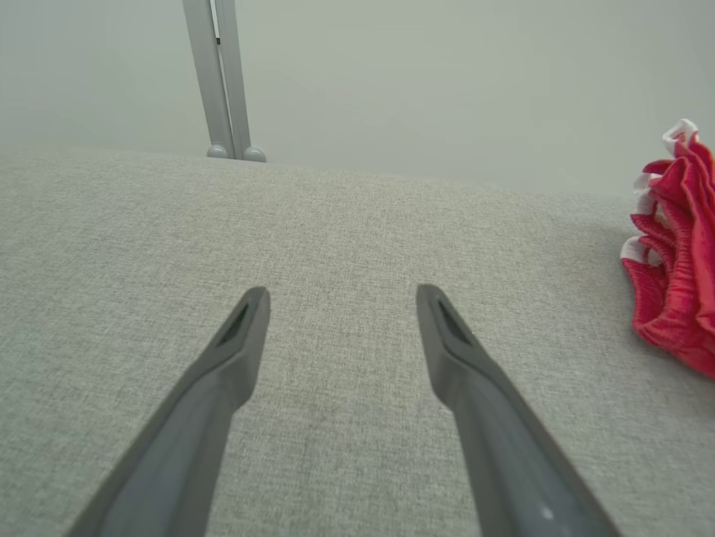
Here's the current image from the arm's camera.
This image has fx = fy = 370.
Does the gap between the lens and point [85, 276] exceed 10 cm? Write 1 for yes and 0 for no.
Answer:
1
Which is at less depth: point [268, 172] or the metal post at [209, 74]? Tell me briefly.
Answer:
It looks like point [268, 172] is nearer.
Estimate the camera's range to point [172, 112]. Report lengths in centimetres. Tell me briefly.
Answer:
61.6 cm.
Can you tell how far point [605, 300] is from the camera in centimetres? Tell me briefly.
Answer:
Approximately 21.3 cm.
How far back from the lens is point [11, 247] in centimetres? Tell me briefly.
Answer:
I'd say 20.0 cm.
i need the depth for point [158, 230]
Report lengths in centimetres. Tell me briefly.
Answer:
It's about 22.3 cm away.
In this picture, how far from the camera is point [166, 255] in centimetres? Tell me briefly.
Answer:
Its depth is about 20.6 cm.
Checking: how far is point [166, 255] from the metal post at [209, 74] in centimetres? Tell me briefly.
Answer:
My estimate is 49.8 cm.
